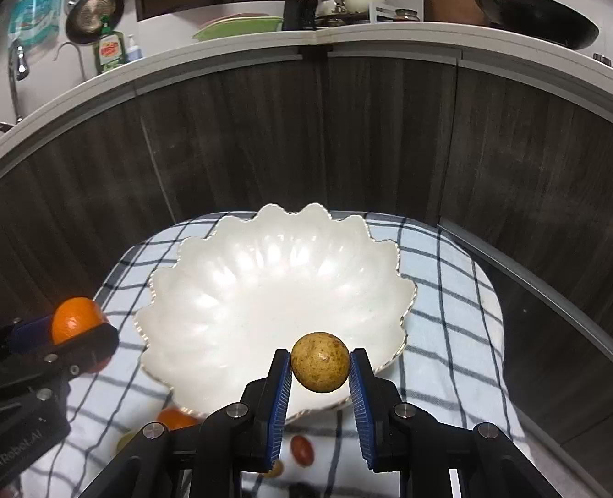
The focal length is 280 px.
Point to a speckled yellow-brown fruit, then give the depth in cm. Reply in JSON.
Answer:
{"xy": [320, 362], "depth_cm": 10.5}

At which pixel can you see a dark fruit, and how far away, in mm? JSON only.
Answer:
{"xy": [303, 497], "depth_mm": 150}

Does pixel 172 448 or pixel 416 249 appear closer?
pixel 172 448

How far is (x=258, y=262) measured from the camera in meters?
0.376

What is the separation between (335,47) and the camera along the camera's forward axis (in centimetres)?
55.0

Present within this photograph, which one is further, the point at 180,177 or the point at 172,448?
the point at 180,177

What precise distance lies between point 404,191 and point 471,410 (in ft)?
1.603

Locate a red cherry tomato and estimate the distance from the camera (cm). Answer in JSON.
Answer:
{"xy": [302, 450], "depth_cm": 18.9}

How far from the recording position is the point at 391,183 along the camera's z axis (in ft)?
2.030

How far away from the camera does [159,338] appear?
0.255 meters

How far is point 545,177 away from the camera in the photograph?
30.8cm

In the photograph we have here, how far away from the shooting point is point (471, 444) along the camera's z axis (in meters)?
0.056

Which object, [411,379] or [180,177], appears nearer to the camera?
[411,379]

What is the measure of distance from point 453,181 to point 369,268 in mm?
300

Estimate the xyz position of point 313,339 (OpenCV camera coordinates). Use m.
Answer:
(0.003, 0.037, 0.113)

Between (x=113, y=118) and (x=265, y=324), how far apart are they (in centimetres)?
50.6

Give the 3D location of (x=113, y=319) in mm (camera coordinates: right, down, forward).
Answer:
(-282, 92, 331)

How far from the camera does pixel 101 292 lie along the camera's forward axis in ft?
1.207

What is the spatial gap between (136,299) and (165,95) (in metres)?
0.409

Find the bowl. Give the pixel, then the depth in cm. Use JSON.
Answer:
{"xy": [265, 281], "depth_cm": 36.0}

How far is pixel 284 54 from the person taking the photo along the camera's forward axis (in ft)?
1.852
